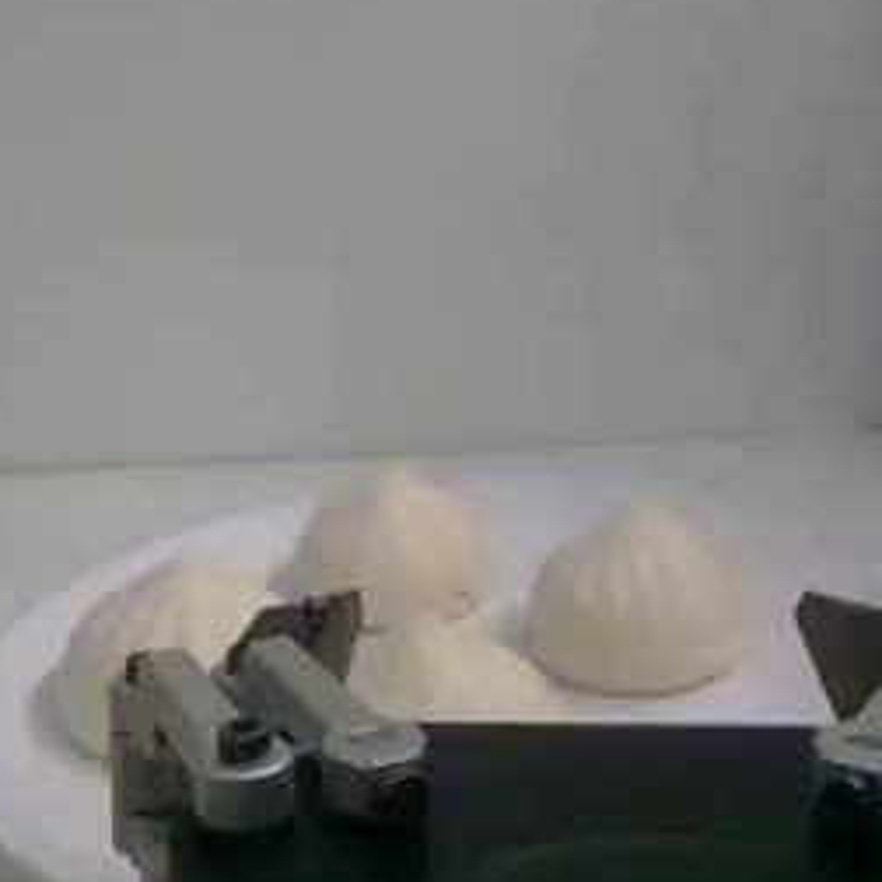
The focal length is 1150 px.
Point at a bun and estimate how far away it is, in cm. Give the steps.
Pixel: (631, 600)
Edge pixels: (530, 600), (740, 600)
Span in pixels = 740 - 530 = 210 px
Real span ~ 7.2 cm
Distance from the camera = focal length * real span / span in pixels = 1150 * 7.2 / 210 = 39.4 cm
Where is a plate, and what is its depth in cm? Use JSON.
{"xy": [26, 743], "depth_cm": 33.5}
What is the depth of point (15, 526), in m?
0.599
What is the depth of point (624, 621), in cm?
37.6
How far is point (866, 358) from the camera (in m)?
0.695
